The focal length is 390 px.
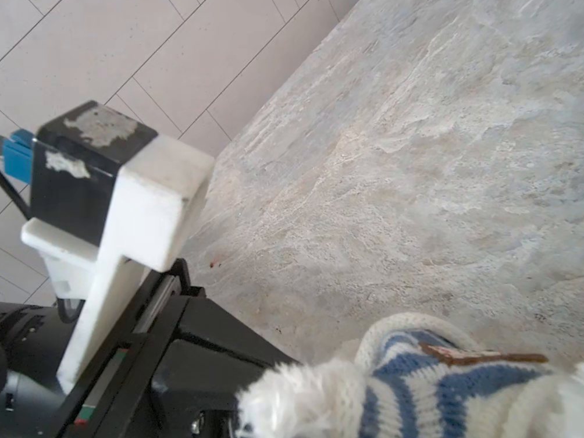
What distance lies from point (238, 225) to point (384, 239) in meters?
0.212

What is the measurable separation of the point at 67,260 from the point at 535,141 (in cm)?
37.7

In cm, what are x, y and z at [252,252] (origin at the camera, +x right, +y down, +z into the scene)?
(-5.0, 3.9, 47.1)

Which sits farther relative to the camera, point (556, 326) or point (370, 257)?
point (370, 257)

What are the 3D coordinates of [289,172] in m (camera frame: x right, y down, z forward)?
(-0.006, -0.057, 0.527)

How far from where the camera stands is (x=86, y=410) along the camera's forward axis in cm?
12.7

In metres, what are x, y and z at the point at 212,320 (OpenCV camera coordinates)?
(-0.035, 0.041, 0.165)

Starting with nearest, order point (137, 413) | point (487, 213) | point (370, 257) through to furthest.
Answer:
point (137, 413) < point (487, 213) < point (370, 257)

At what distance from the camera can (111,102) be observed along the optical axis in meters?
0.623

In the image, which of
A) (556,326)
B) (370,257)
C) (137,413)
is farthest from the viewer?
(370,257)

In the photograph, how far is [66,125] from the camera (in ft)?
0.350

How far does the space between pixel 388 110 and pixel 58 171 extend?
440 mm

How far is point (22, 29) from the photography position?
1.751 ft

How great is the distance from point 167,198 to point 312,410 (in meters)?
0.062

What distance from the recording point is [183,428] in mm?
143

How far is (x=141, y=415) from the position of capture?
5.14 inches

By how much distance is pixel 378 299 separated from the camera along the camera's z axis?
13.63 inches

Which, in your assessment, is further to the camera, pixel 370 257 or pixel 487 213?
pixel 370 257

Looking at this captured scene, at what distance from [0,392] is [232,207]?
0.410 m

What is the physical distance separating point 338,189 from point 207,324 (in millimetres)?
314

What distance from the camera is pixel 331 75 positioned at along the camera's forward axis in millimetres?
618

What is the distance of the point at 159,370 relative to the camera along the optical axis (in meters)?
0.140

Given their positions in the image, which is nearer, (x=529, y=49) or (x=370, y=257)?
(x=370, y=257)
